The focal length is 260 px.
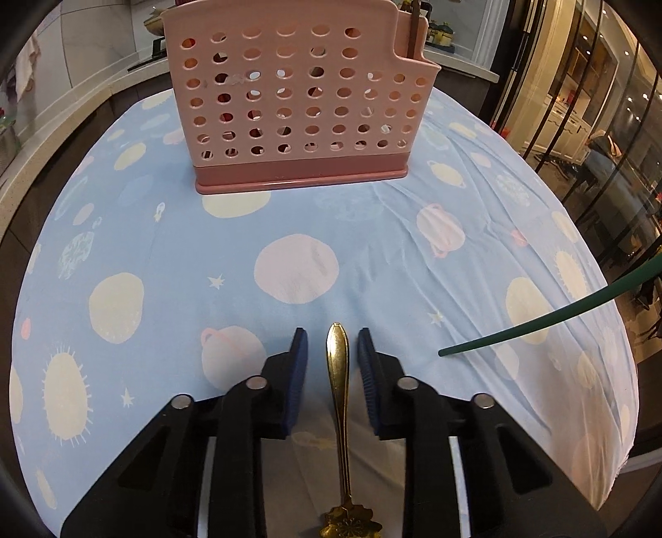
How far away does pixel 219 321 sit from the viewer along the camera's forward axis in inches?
4.93

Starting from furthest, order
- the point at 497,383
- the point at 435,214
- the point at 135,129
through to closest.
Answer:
1. the point at 135,129
2. the point at 435,214
3. the point at 497,383

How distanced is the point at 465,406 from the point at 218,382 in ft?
0.359

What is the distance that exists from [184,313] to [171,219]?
0.080 m

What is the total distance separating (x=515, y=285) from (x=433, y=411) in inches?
5.84

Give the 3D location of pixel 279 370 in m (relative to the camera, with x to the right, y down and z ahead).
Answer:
(-0.019, 0.037, 0.087)

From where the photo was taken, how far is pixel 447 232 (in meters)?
0.177

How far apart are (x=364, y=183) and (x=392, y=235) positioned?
0.180 feet

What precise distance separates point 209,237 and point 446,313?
15.8cm

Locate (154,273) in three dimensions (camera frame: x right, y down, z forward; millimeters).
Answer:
(-114, 3, 135)

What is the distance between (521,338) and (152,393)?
229mm

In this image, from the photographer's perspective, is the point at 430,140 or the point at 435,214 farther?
the point at 430,140

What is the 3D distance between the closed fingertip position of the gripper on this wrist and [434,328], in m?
0.059

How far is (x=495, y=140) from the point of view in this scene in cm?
30.8

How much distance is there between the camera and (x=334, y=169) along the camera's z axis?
18.6 centimetres

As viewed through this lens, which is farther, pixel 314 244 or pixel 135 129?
pixel 135 129

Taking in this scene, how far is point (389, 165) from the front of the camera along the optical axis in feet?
0.654

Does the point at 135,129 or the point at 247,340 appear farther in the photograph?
the point at 135,129

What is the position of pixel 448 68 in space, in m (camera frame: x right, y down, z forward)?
(0.398, -0.681, 0.597)

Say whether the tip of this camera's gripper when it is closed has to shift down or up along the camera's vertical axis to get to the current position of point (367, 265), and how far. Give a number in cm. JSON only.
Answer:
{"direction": "up", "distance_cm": 3.6}

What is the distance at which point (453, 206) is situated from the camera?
7.64 inches

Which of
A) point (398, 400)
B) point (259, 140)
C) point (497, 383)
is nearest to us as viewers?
point (398, 400)

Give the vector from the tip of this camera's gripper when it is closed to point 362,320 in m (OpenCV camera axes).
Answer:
(0.017, -0.007, 0.004)

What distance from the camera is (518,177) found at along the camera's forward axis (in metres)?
0.251

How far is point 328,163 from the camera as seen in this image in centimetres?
18.1

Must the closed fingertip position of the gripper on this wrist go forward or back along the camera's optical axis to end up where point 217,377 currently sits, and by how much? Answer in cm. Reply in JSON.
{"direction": "back", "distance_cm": 2.1}

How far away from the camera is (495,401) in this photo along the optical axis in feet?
0.203
